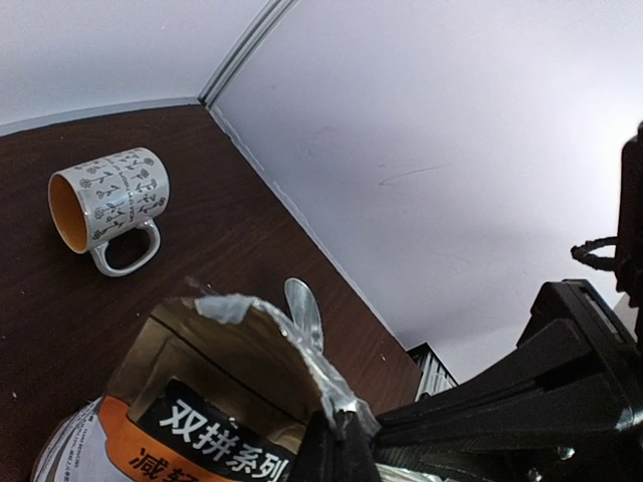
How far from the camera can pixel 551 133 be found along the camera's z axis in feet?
1.48

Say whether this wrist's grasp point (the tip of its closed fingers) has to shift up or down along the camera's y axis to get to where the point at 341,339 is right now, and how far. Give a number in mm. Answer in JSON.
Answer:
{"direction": "down", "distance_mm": 89}

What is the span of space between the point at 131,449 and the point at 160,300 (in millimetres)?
293

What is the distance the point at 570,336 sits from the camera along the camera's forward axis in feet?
0.31

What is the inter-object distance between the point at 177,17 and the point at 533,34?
55.6 cm

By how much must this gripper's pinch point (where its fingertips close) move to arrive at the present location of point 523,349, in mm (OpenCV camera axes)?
(64, -20, 4)

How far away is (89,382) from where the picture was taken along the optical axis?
245mm

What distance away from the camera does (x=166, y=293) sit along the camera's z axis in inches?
14.08

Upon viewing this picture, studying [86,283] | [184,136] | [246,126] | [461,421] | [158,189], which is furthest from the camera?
[246,126]

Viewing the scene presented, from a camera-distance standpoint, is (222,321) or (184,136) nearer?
(222,321)

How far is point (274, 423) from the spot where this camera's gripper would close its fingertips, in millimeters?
19

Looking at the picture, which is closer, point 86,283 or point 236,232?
point 86,283

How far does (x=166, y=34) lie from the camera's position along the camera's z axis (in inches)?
16.10

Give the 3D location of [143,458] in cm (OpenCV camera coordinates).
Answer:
(-6.2, 6.8, 8.6)

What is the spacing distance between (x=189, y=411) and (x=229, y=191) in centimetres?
48.1

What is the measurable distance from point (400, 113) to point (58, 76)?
0.53 metres

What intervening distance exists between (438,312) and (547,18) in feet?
1.91

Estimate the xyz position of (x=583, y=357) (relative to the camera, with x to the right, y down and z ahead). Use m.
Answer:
(0.083, 0.035, 0.086)

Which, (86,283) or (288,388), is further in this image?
(86,283)

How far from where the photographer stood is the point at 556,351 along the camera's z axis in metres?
0.09

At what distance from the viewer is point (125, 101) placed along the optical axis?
45.9cm

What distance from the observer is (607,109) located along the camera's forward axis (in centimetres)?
39.1

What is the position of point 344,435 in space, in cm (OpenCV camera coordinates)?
(0.4, 4.7, 7.7)

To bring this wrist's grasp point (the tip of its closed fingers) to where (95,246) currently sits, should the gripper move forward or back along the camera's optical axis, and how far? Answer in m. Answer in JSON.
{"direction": "forward", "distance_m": 0.191}

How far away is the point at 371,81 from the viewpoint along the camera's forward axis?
0.53m

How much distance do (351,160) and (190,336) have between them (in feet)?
1.81

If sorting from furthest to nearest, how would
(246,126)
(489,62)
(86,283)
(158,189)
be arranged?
(246,126) → (489,62) → (158,189) → (86,283)
